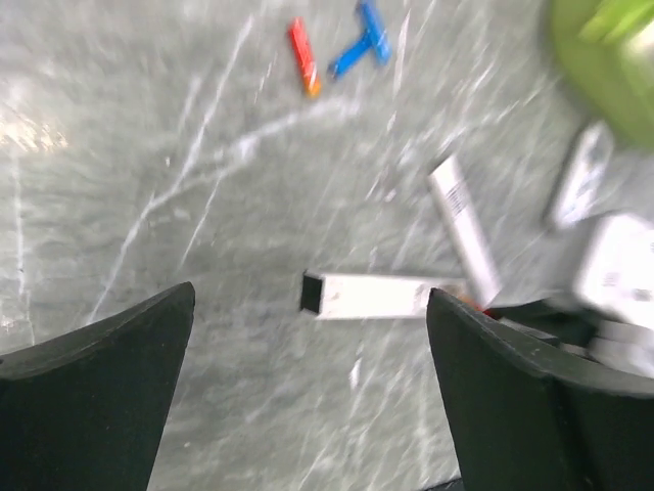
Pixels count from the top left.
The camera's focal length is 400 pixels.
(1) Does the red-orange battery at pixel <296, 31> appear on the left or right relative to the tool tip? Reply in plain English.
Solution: That's left.
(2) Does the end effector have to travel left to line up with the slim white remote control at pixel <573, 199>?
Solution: No.
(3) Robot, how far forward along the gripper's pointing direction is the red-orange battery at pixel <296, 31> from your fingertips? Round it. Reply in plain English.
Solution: 18 cm or so.
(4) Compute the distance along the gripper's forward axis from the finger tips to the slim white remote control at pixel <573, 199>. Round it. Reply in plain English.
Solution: Close to 24 cm.
